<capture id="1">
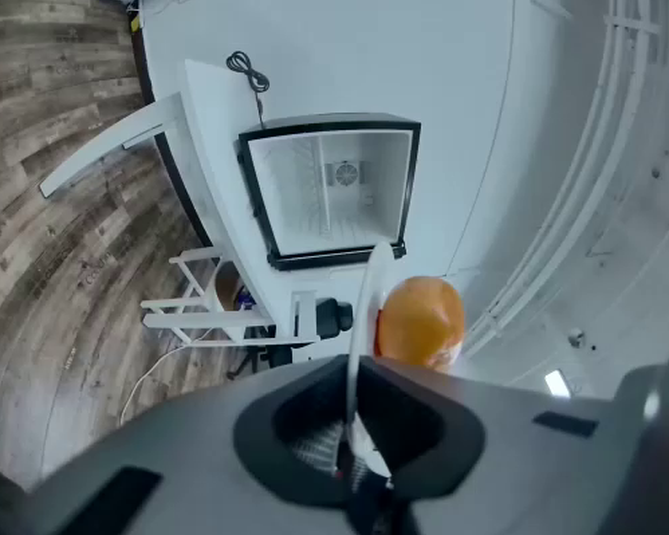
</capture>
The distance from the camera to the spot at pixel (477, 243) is 1.650 m.
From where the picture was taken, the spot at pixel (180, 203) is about 1.110 m away.
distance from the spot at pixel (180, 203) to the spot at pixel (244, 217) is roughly 0.998 m
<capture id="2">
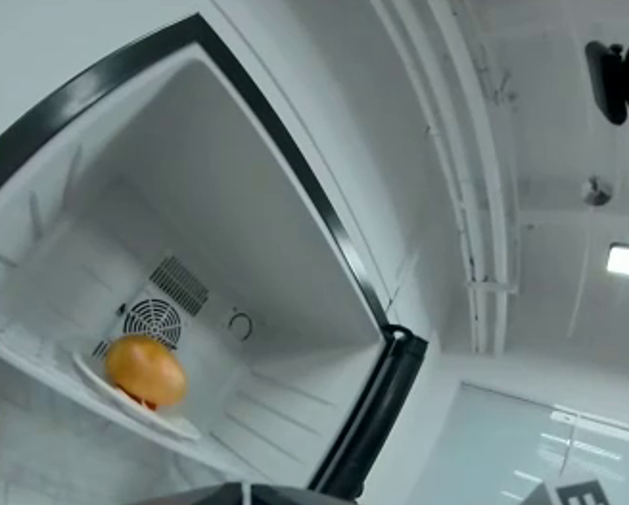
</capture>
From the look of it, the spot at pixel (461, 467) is 2.095 m from the camera.
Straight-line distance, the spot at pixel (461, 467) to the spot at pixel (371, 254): 2.165 m.
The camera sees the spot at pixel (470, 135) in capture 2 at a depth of 1.734 m.
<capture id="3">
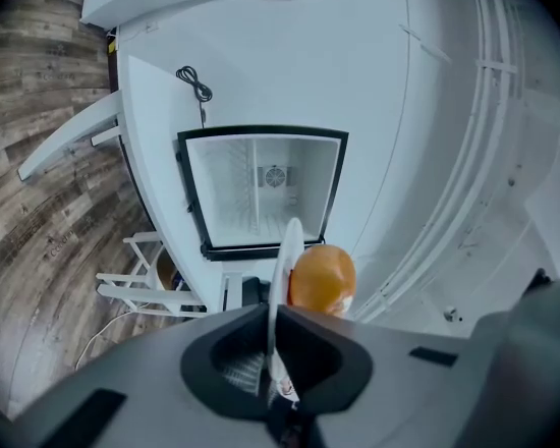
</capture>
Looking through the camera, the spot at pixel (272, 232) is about 0.618 m away.
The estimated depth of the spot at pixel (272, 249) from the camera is 0.565 m.
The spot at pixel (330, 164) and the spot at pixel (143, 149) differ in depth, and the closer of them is the spot at pixel (143, 149).
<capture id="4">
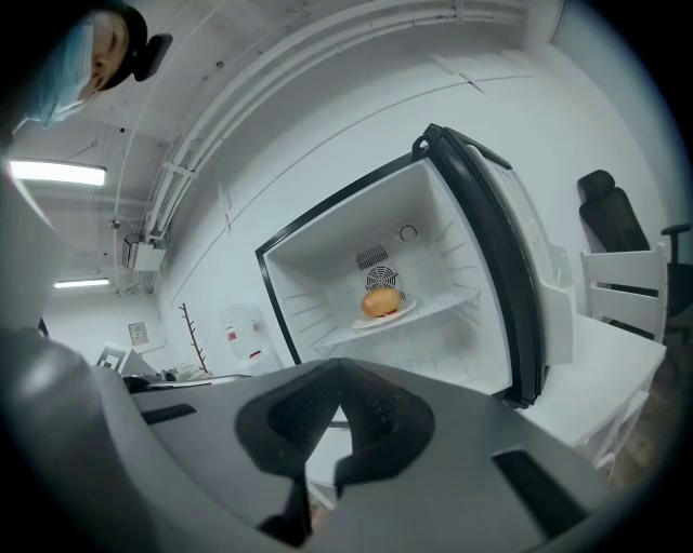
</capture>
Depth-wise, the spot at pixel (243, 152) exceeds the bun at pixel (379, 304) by 0.962 m.
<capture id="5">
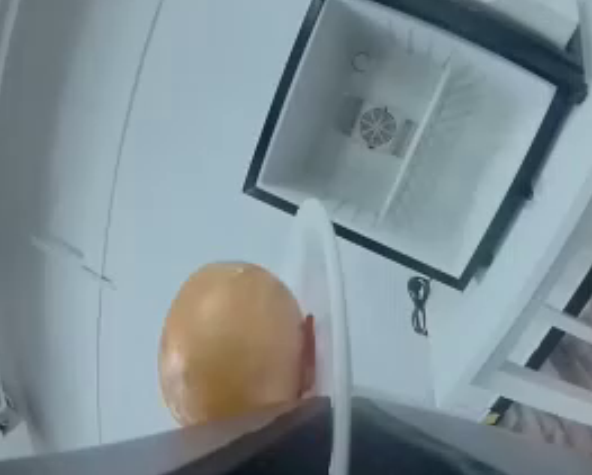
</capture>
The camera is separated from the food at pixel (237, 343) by 0.130 m.
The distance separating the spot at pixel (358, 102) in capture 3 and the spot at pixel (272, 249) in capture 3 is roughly 1.107 m.
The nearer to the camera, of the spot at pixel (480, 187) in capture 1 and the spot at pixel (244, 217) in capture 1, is the spot at pixel (244, 217) in capture 1.
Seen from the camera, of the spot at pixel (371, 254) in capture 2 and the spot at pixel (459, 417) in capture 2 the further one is the spot at pixel (459, 417) in capture 2.
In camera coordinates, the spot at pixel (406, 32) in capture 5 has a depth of 0.531 m.
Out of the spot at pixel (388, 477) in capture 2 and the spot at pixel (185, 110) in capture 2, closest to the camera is the spot at pixel (185, 110) in capture 2.
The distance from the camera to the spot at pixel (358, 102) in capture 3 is 0.824 m.
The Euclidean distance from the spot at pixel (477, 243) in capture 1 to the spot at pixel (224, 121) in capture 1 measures 2.071 m.
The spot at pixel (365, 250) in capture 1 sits 0.689 m from the camera.
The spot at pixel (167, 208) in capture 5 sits 1.503 m from the camera.
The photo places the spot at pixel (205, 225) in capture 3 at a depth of 0.483 m.
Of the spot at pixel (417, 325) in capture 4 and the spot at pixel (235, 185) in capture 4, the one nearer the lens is the spot at pixel (417, 325) in capture 4.
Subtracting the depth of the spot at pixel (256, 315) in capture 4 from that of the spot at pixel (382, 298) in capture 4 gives -0.932 m.
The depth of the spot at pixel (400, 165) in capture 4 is 0.229 m.
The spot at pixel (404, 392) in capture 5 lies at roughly 1.379 m from the camera.
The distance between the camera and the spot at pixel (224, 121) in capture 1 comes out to 0.380 m.
